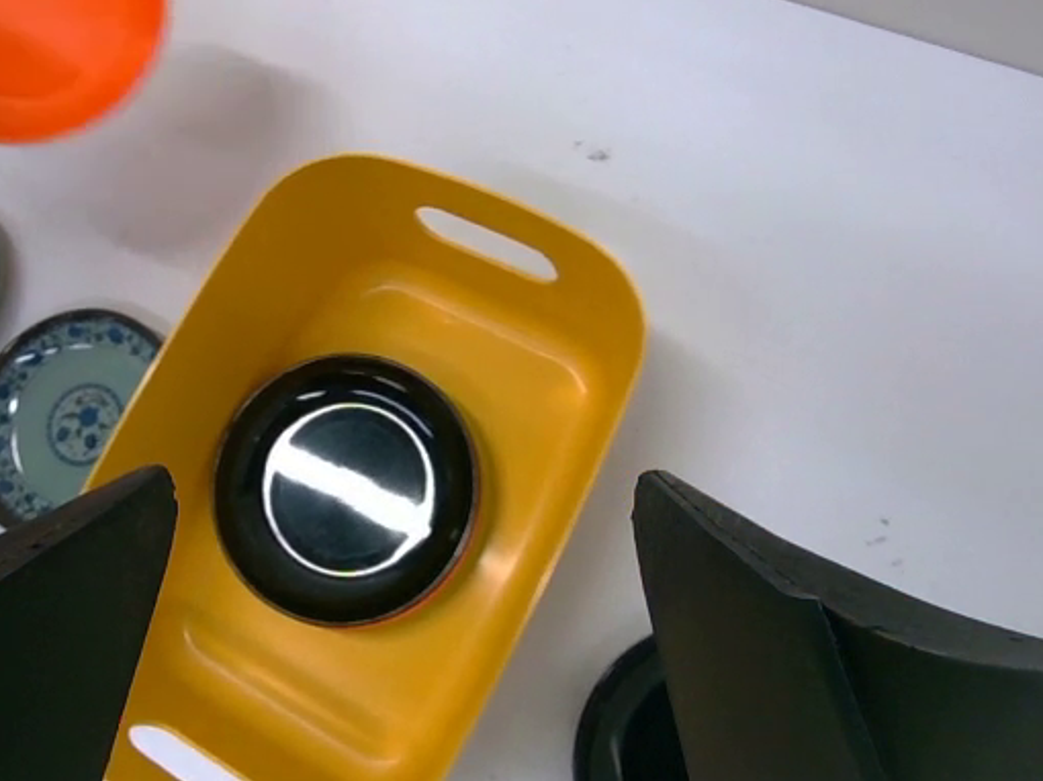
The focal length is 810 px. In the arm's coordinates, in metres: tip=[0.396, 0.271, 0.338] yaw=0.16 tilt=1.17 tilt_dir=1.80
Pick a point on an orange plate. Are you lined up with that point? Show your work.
Orange plate: at (342, 720)
Where the gripper would land, going straight down: (520, 576)
Offset right in the picture ≈ -0.102 m
Offset up in the picture ≈ -0.078 m
Picture right, in the arm's axes = (cos(yaw), sin(yaw)) = (cos(0.16), sin(0.16)) = (0.987, 0.159)
Picture up, in the arm's axes = (-sin(yaw), cos(yaw)) = (-0.159, 0.987)
Move = offset right × picture right + offset up × picture up = -0.102 × (0.987, 0.159) + (-0.078) × (-0.159, 0.987) = (-0.088, -0.093) m
Target = tip + move = (0.396, 0.271) + (-0.088, -0.093) = (0.308, 0.178) m
Distance to move = √((-0.088)² + (-0.093)²) = 0.128 m
Lined up (within 0.02 m)? 0.128 ≥ 0.02, so no
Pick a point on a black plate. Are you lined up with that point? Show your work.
Black plate: at (346, 465)
Where the gripper would land, going straight down: (520, 576)
Offset right in the picture ≈ -0.091 m
Offset up in the picture ≈ 0.058 m
Picture right, in the arm's axes = (cos(yaw), sin(yaw)) = (cos(0.16), sin(0.16)) = (0.987, 0.159)
Picture up, in the arm's axes = (-sin(yaw), cos(yaw)) = (-0.159, 0.987)
Move = offset right × picture right + offset up × picture up = -0.091 × (0.987, 0.159) + 0.058 × (-0.159, 0.987) = (-0.099, 0.043) m
Target = tip + move = (0.396, 0.271) + (-0.099, 0.043) = (0.297, 0.314) m
Distance to move = √((-0.099)² + 0.043²) = 0.108 m
Lined up (within 0.02 m)? 0.108 ≥ 0.02, so no
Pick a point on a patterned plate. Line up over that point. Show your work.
Patterned plate: at (52, 399)
Where the gripper would land, going straight down: (520, 576)
Offset right in the picture ≈ -0.299 m
Offset up in the picture ≈ 0.113 m
Picture right, in the arm's axes = (cos(yaw), sin(yaw)) = (cos(0.16), sin(0.16)) = (0.987, 0.159)
Picture up, in the arm's axes = (-sin(yaw), cos(yaw)) = (-0.159, 0.987)
Move = offset right × picture right + offset up × picture up = -0.299 × (0.987, 0.159) + 0.113 × (-0.159, 0.987) = (-0.313, 0.064) m
Target = tip + move = (0.396, 0.271) + (-0.313, 0.064) = (0.083, 0.335) m
Distance to move = √((-0.313)² + 0.064²) = 0.319 m
Lined up to begin with (within 0.02 m)? 0.319 ≥ 0.02, so no
